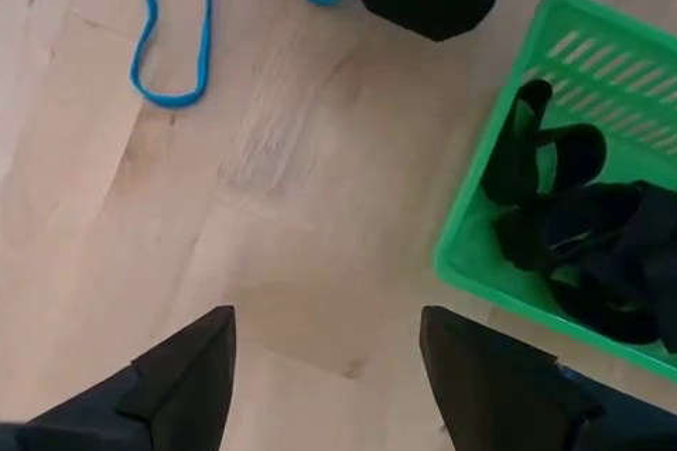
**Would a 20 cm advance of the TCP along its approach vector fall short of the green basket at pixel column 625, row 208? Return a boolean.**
False

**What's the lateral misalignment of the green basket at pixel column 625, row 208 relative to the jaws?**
13.3 cm right

